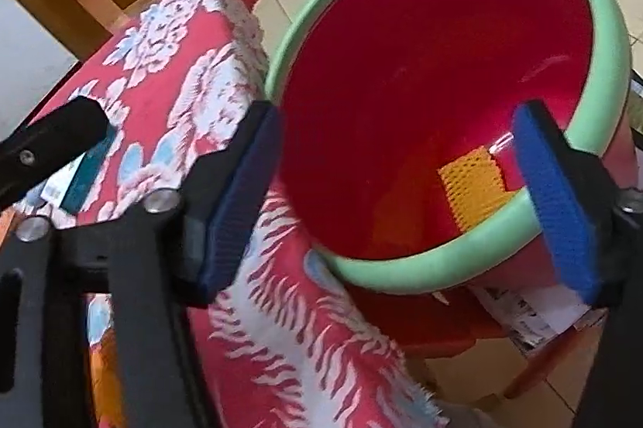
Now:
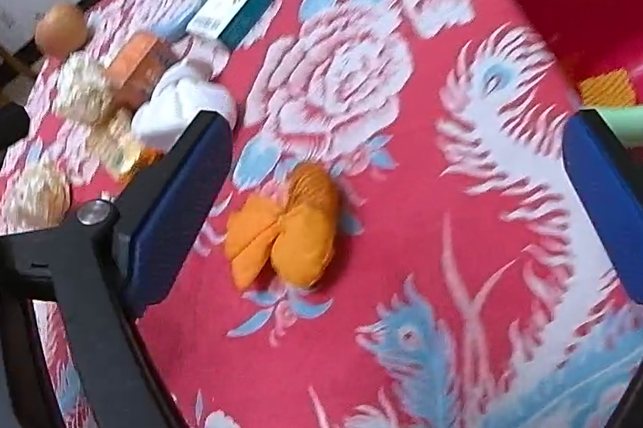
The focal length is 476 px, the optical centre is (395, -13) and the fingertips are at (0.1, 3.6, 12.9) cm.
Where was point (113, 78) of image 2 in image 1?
out of view
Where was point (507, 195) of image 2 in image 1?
[256, 360]
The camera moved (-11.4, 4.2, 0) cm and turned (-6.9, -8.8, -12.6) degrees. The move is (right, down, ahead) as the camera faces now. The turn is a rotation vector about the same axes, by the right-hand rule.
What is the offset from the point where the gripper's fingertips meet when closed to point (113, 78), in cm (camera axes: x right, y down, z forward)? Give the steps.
Match in image 1: out of view, so can't triangulate
Depth by eye: about 29.7 cm
Right of the camera: about -20.4 cm
Down from the camera: about 6.6 cm
From the fingertips = (right, down, depth) - fingertips = (-20.4, 6.6, 29.7) - (0.1, 3.6, 12.9) = (-20.5, 3.0, 16.8) cm
Would closing now pinch that exact spot? no
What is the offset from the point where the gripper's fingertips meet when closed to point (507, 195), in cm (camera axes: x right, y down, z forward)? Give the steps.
Match in image 1: (256, 360)
Lens distortion: too large to triangulate
Depth by eye: about 18.0 cm
Right of the camera: about 4.6 cm
Down from the camera: about 8.6 cm
From the fingertips = (right, down, depth) - fingertips = (4.6, 8.6, 18.0) - (0.1, 3.6, 12.9) = (4.5, 5.0, 5.1) cm
Would closing now pinch that exact spot? no
